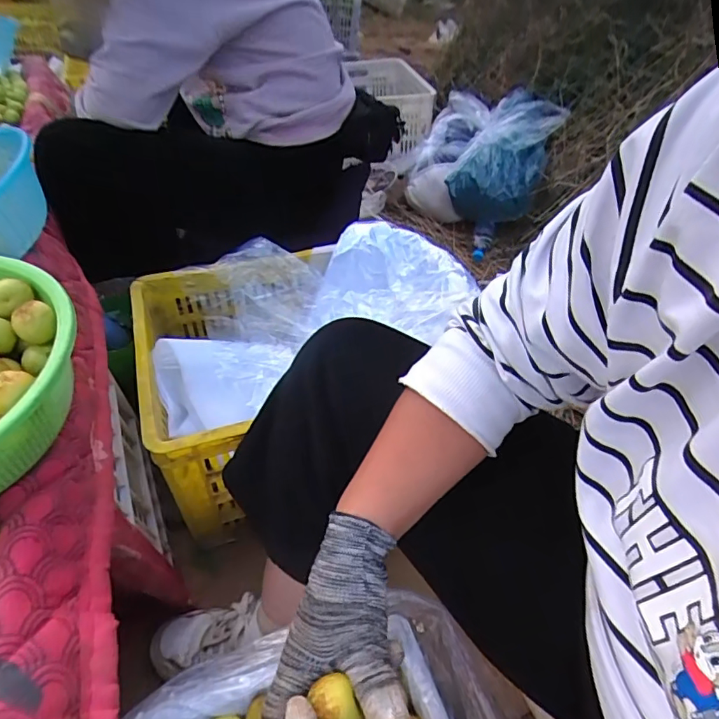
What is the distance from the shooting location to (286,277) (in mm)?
849

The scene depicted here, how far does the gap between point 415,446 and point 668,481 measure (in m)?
0.166

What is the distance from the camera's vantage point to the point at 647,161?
0.766 ft

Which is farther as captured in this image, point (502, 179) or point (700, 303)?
point (502, 179)

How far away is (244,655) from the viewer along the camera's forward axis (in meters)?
0.492

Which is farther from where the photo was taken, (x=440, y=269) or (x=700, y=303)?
(x=440, y=269)

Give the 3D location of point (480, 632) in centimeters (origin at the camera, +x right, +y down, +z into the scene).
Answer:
(11.1, 25.0, 45.8)

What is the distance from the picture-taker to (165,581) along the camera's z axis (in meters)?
0.599

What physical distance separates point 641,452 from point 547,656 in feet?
0.923

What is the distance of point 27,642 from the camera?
1.048ft

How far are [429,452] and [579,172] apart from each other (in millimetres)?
1140

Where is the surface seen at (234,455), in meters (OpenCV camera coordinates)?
(-0.157, 0.121, 0.627)

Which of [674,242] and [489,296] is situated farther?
[489,296]

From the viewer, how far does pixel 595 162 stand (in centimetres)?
125.4

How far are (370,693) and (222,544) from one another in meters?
0.555

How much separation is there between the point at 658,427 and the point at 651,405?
11 millimetres

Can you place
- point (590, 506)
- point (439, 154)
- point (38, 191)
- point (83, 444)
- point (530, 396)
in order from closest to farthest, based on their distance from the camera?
1. point (590, 506)
2. point (530, 396)
3. point (83, 444)
4. point (38, 191)
5. point (439, 154)

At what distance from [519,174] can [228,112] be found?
0.772 m

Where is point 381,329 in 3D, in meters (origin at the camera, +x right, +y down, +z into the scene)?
(0.023, -0.031, 0.531)

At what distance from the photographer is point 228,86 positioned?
965mm

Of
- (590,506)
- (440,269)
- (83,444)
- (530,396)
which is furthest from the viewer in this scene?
(440,269)

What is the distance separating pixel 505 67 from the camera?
1581mm

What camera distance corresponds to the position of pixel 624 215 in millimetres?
243
